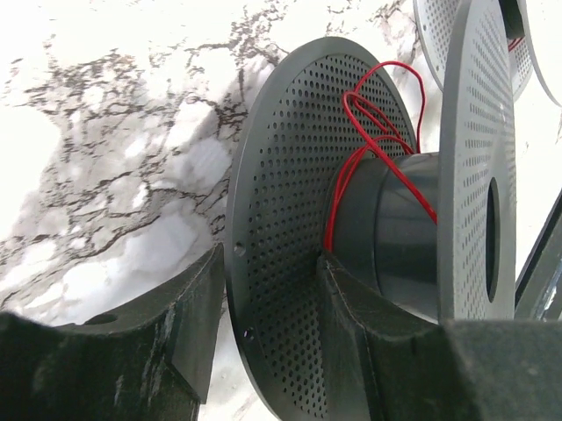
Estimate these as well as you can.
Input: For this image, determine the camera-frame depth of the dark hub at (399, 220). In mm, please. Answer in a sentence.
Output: The camera is separated from the dark hub at (399, 220) by 146 mm.
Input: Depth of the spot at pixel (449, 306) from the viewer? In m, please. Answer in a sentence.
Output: The distance between the lens and the spot at pixel (449, 306) is 0.085 m.
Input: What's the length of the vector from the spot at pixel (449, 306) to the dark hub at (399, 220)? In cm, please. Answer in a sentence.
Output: A string stretched from the spot at pixel (449, 306) to the dark hub at (399, 220) would measure 6.5 cm.
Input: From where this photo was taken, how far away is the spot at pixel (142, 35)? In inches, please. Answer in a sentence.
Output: The spot at pixel (142, 35) is at a depth of 5.6 in.
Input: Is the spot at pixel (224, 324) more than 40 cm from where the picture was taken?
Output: no
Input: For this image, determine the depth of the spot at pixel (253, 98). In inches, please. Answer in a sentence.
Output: In this image, the depth of the spot at pixel (253, 98) is roughly 6.9 in.
